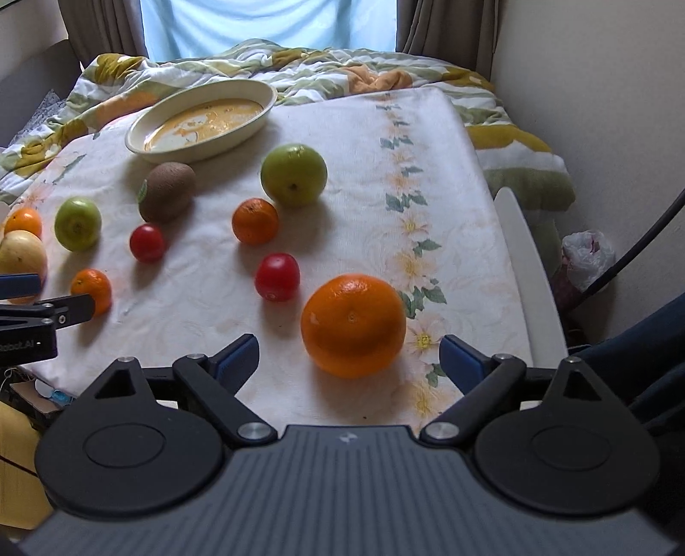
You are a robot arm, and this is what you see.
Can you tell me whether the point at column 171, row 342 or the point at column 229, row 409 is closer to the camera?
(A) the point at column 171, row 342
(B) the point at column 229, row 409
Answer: (B)
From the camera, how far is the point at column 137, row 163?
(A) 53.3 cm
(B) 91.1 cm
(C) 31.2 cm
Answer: (C)
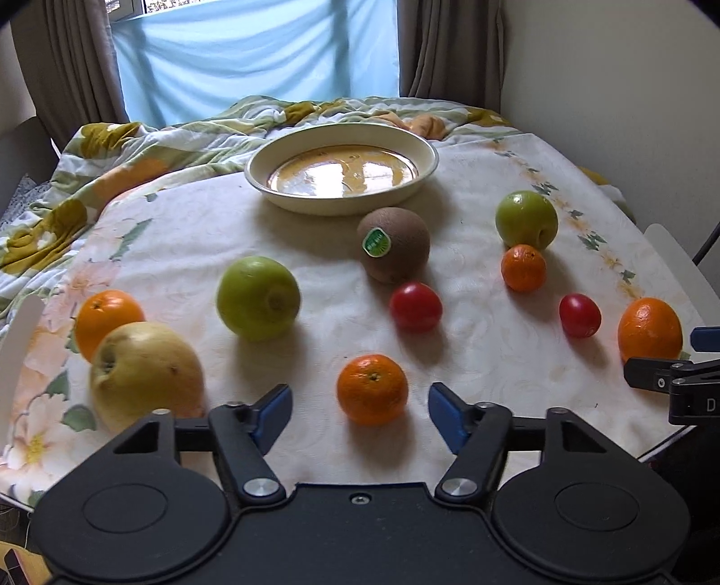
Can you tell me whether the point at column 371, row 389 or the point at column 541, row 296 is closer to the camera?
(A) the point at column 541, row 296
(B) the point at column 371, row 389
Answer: (B)
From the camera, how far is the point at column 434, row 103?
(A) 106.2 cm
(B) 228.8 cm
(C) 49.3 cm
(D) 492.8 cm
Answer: (A)
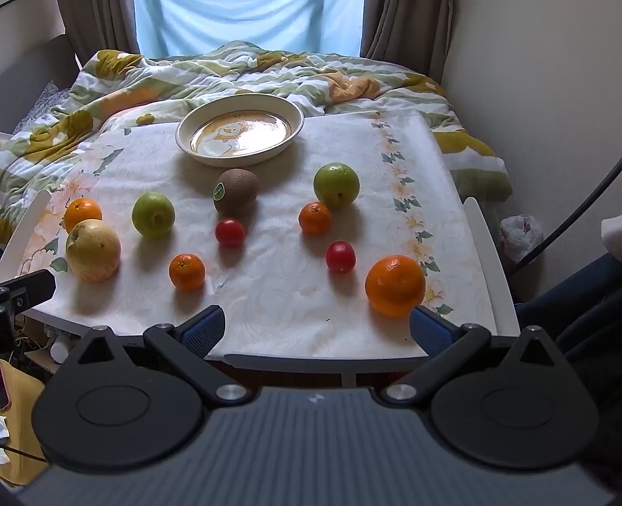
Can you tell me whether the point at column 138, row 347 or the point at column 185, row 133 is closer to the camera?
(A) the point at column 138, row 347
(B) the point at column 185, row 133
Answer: (A)
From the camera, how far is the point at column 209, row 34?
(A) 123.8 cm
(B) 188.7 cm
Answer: (A)
